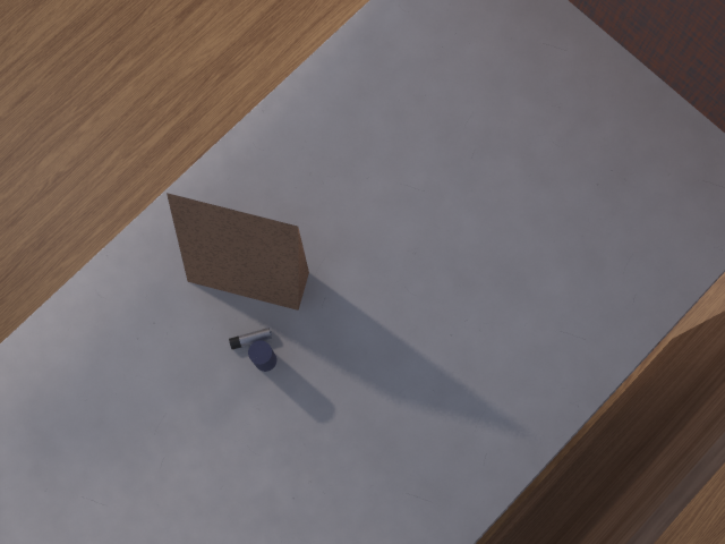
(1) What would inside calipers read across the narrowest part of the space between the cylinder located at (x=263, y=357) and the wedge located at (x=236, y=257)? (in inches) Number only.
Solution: 2
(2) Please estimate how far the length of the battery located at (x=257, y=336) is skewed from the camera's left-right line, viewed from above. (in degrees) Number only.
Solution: 16
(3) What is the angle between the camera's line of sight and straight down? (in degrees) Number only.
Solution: 13
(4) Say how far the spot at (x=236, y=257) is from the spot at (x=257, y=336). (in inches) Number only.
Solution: 4
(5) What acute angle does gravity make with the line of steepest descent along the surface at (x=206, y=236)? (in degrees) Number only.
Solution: 13
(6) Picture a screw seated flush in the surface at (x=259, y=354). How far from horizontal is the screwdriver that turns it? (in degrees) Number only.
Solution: 90
